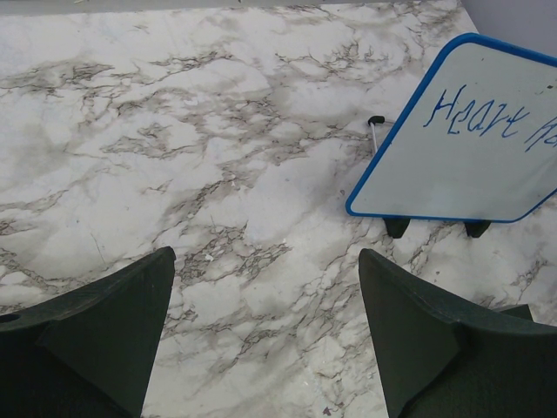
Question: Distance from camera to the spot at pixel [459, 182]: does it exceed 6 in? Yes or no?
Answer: yes

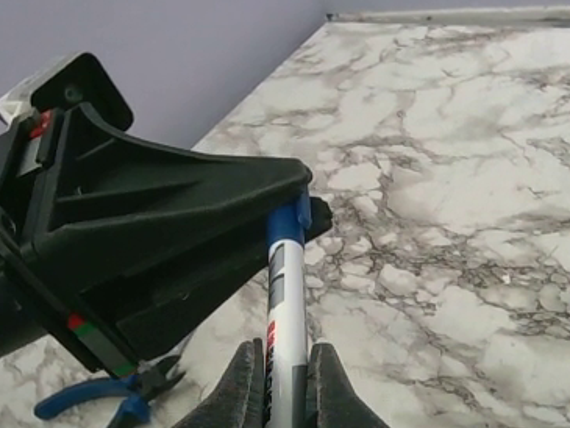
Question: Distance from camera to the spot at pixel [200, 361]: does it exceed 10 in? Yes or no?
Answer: yes

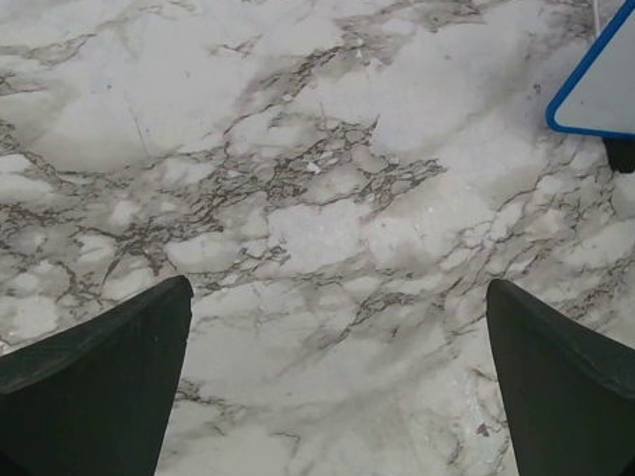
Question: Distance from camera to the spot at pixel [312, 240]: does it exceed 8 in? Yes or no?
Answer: yes

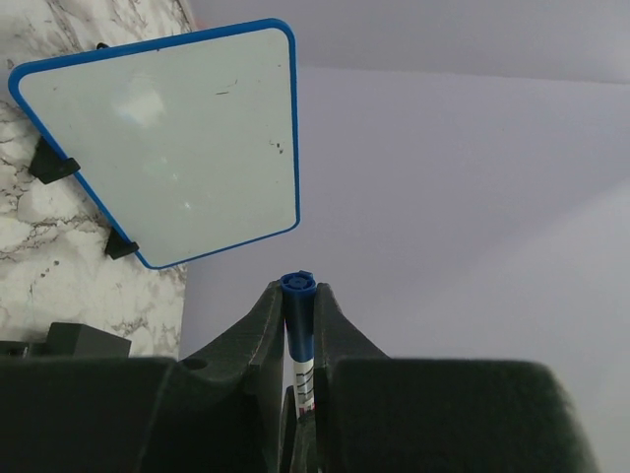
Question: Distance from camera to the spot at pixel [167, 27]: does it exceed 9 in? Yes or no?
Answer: yes

